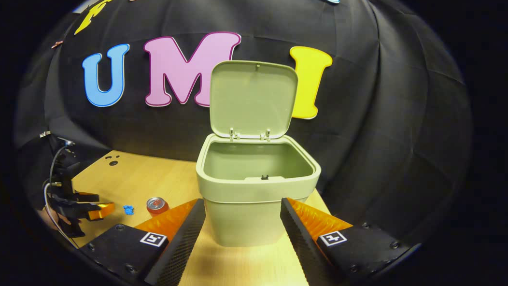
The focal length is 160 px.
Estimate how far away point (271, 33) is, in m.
0.399
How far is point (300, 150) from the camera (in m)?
0.289
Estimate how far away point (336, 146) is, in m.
0.616
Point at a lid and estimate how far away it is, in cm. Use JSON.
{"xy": [253, 86], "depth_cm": 30.6}
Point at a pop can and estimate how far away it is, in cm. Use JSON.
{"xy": [157, 204], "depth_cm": 31.4}
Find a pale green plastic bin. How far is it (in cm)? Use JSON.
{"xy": [249, 150], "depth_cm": 38.9}
